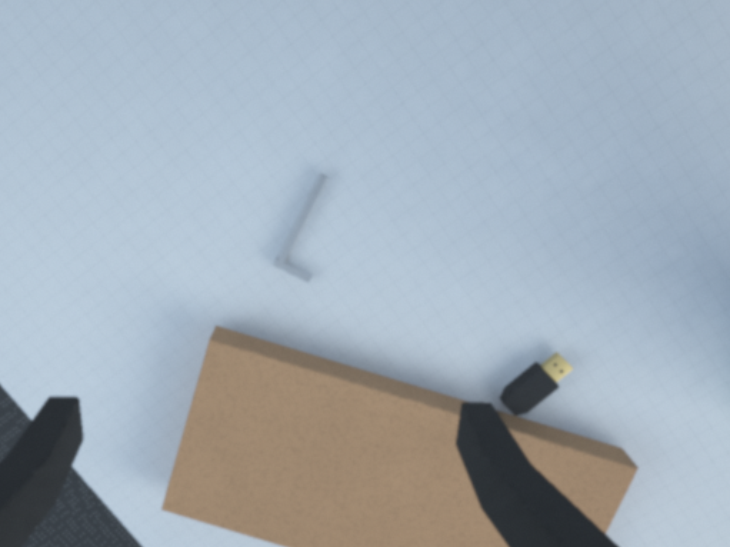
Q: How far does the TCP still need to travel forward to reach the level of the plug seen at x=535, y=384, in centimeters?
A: 17.1 cm
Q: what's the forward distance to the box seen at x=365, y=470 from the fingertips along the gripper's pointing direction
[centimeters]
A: 15.8 cm
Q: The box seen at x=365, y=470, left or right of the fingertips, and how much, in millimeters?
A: right 50 mm
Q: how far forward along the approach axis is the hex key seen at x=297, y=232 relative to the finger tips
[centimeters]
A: 19.6 cm
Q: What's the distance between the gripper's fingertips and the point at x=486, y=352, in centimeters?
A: 23.6 cm
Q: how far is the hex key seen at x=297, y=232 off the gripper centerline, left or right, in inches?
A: right 0.5 in
